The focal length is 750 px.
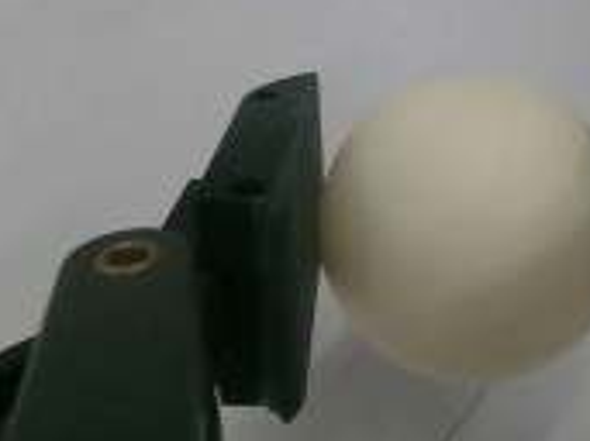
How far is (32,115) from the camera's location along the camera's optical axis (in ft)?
0.50

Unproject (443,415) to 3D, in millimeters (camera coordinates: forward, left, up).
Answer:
(130, -26, -34)

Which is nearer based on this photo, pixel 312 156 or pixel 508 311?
pixel 508 311

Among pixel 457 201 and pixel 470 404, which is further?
pixel 470 404

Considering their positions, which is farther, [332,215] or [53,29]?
[53,29]

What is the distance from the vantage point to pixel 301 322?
9.3 cm

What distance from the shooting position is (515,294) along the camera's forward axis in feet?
0.26

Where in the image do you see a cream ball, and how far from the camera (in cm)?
(477, 225), 7.7 cm

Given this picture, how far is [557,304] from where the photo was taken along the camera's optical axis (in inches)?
3.23

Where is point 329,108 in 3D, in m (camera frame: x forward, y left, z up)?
(0.156, -0.008, 0.023)

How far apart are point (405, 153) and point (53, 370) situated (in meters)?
0.04

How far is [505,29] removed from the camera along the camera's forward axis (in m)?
0.17

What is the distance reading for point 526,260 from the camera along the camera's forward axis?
78 millimetres

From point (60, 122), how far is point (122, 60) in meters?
0.02

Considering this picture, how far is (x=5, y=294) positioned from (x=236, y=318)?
67 mm

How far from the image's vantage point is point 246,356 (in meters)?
0.09

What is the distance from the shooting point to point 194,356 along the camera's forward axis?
0.215 ft

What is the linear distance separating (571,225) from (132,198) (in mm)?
89
